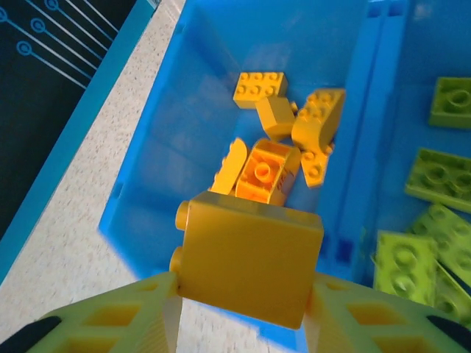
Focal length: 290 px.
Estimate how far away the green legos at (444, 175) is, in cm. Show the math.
Real size ≈ 3.6 cm
Opposite edges: (437, 203), (450, 154)
Apparent size = √((450 - 437)² + (203 - 154)²) = 51 px
Distance from the camera = focal length · real size / apparent size = 290 · 3.6 / 51 = 20.5 cm
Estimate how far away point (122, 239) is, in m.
0.208
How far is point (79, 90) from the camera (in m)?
0.468
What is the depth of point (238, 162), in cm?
25.8
